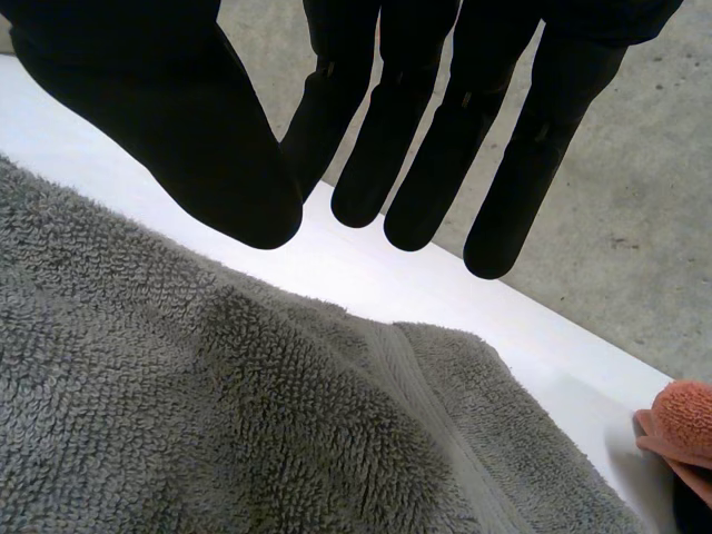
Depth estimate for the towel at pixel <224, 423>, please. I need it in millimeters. 134
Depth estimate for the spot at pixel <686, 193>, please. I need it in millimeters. 458
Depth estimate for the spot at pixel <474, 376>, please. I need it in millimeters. 235
